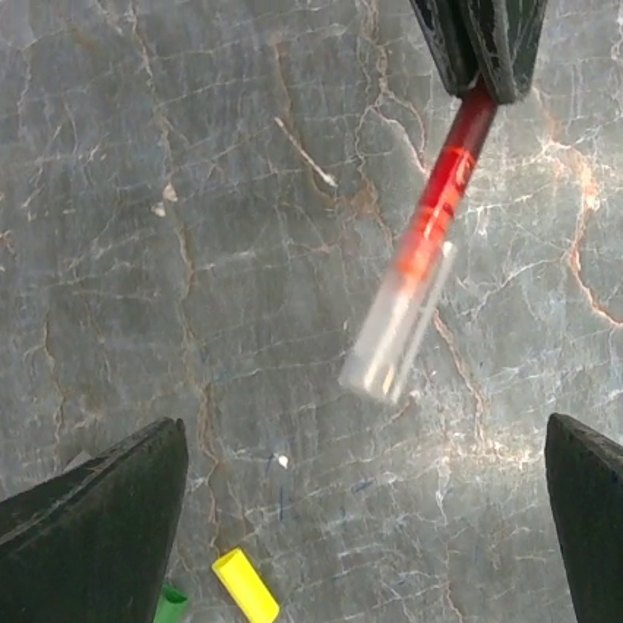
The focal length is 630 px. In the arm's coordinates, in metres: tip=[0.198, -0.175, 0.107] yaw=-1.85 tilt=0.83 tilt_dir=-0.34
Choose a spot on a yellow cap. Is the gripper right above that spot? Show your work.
Yellow cap: at (236, 571)
Where the gripper would land: (351, 387)
Offset right in the image ≈ -0.046 m
Offset up in the image ≈ -0.069 m
Image right, in the arm's axes = (cos(yaw), sin(yaw)) = (cos(-1.85), sin(-1.85)) = (-0.276, -0.961)
Image up, in the arm's axes = (-sin(yaw), cos(yaw)) = (0.961, -0.276)
Move = offset right × image right + offset up × image up = -0.046 × (-0.276, -0.961) + (-0.069) × (0.961, -0.276) = (-0.054, 0.063) m
New position = tip + move = (0.198, -0.175) + (-0.054, 0.063) = (0.144, -0.112) m
Length of the move = √((-0.054)² + 0.063²) = 0.083 m
Lined up (within 0.02 m)? 0.083 ≥ 0.02, so no
